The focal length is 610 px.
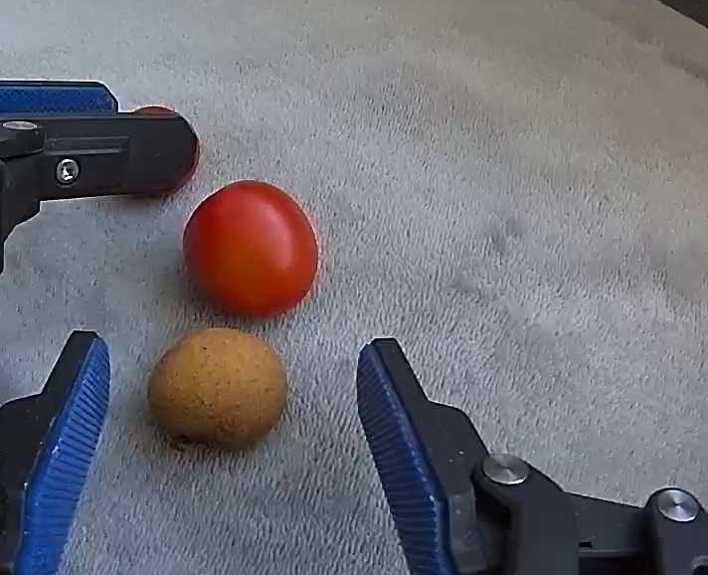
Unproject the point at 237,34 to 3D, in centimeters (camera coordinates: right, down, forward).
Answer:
(-3.9, -8.9, 20.0)

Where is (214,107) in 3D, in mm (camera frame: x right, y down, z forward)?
(-43, -56, 183)

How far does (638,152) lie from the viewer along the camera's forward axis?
0.579 ft

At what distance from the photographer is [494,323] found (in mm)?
150

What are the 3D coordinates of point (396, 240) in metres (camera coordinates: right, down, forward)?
(0.011, -0.012, 0.161)

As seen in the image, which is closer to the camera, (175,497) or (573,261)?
(175,497)

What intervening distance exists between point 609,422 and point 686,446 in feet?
0.076

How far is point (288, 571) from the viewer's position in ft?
0.394

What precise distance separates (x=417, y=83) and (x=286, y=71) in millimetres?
43

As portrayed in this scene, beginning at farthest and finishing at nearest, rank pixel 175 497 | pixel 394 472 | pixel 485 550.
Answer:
pixel 175 497
pixel 394 472
pixel 485 550

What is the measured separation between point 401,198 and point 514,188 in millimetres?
33

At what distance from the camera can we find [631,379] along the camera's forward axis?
142mm

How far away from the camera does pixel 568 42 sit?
200 mm

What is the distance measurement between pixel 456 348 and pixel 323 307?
3.4 centimetres

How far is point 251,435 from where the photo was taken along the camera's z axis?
0.128m

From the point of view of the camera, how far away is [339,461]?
0.133 m

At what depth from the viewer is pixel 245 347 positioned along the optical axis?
0.426 feet

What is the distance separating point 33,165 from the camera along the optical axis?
103 millimetres

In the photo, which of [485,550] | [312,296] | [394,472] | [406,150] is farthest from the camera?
[406,150]

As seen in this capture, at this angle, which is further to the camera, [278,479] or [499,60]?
[499,60]

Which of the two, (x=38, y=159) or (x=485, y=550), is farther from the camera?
(x=38, y=159)

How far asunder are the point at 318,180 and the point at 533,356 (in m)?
0.076

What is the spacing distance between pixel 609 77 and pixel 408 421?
0.155 meters
